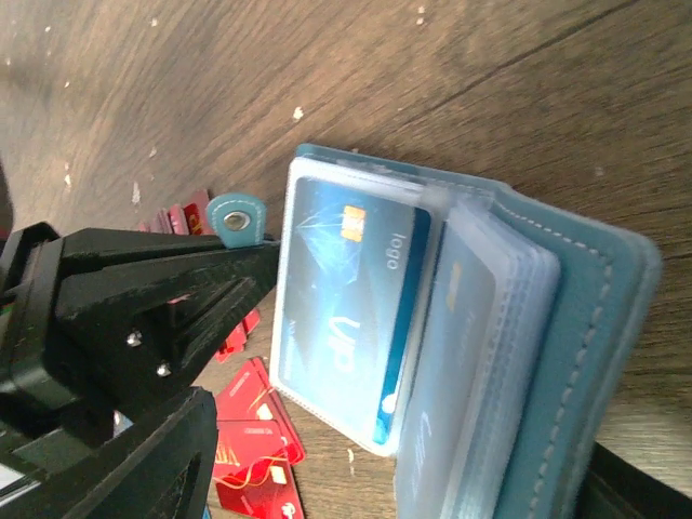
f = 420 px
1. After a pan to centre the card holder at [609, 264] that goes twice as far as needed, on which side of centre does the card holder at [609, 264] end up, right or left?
Left.
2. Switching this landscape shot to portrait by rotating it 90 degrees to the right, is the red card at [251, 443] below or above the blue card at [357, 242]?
Above.
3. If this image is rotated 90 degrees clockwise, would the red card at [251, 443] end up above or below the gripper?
Above.
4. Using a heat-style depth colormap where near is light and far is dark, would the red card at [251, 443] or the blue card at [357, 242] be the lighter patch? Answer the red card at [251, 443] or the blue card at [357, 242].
The blue card.
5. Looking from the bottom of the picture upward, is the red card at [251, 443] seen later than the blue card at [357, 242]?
No.
